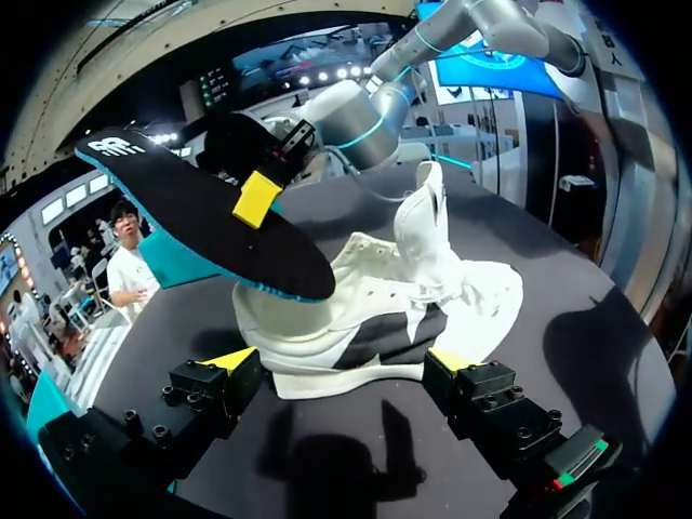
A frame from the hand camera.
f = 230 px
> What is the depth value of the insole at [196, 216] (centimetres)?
10.9
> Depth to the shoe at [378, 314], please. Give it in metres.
0.155
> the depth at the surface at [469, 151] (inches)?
133.8
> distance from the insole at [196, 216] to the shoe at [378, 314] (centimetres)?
13.3
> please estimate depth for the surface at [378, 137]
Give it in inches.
13.1
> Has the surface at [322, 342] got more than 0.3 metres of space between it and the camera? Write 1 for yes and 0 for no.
0
